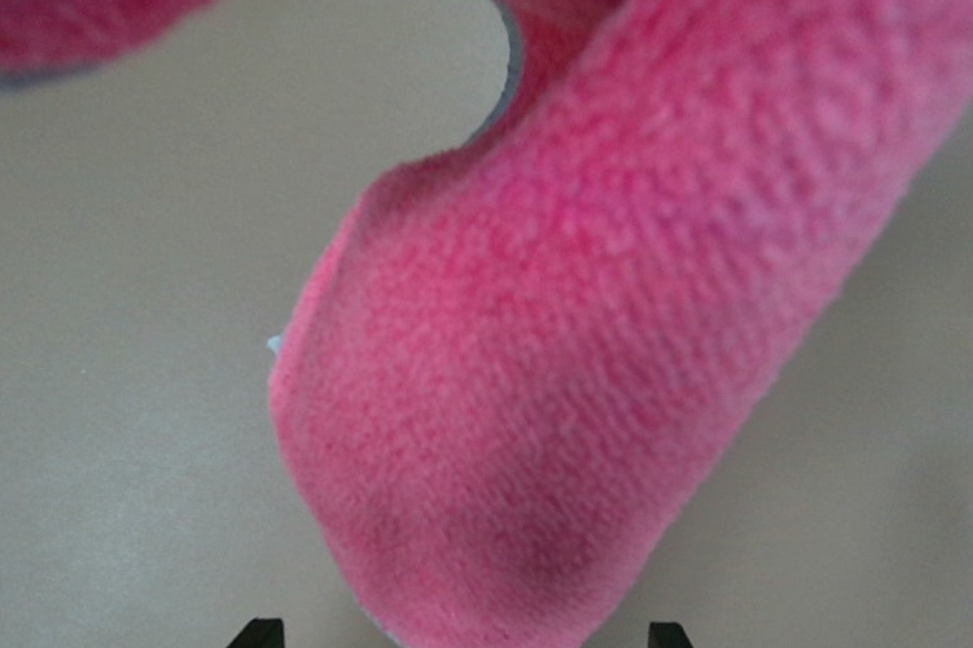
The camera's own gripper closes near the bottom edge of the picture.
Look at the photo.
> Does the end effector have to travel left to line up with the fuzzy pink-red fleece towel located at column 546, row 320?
no
